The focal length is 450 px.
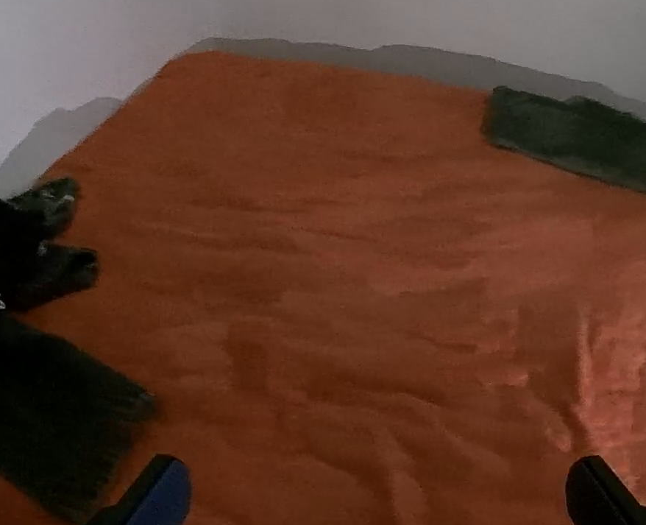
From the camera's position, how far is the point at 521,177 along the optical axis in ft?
2.484

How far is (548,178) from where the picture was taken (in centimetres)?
76.3

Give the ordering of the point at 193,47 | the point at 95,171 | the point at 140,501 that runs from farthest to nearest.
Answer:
the point at 193,47 > the point at 95,171 > the point at 140,501

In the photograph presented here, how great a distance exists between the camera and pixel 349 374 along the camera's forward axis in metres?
0.484

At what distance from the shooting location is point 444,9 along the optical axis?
1.076 m

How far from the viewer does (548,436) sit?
0.417 metres

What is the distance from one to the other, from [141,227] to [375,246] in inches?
14.24

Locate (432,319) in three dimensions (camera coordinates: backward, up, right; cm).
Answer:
(-53.7, -6.8, 13.2)

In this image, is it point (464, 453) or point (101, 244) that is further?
point (101, 244)

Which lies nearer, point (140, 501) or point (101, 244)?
point (140, 501)

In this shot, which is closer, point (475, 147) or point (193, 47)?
point (475, 147)

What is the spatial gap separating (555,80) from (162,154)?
101.7cm

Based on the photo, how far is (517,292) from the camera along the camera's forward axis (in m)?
0.569

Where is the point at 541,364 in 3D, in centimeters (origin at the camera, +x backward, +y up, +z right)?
(-48.4, -11.6, 25.8)

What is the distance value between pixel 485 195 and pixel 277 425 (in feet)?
1.644

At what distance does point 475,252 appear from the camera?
0.621 metres

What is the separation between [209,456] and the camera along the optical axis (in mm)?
415

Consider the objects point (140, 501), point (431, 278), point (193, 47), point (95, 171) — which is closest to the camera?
point (140, 501)

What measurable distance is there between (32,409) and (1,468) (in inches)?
3.24

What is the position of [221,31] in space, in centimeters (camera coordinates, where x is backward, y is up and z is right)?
(-131.5, 75.2, -34.2)

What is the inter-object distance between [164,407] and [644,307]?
25.93 inches

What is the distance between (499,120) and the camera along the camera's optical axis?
86.8 cm

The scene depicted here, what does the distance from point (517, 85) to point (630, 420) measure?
1009mm
